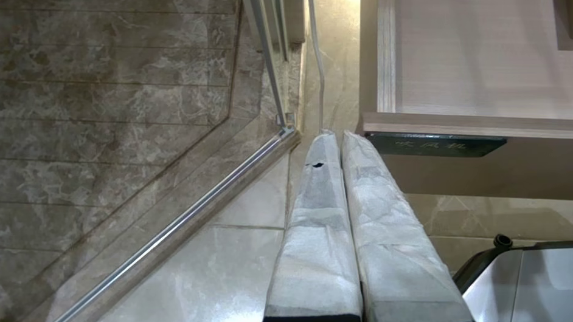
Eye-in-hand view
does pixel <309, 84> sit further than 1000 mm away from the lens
No.

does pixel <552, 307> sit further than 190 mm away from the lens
Yes.

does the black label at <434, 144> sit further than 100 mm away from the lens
Yes.

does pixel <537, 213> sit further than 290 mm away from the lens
Yes.

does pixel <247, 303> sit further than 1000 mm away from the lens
No.

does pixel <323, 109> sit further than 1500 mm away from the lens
No.

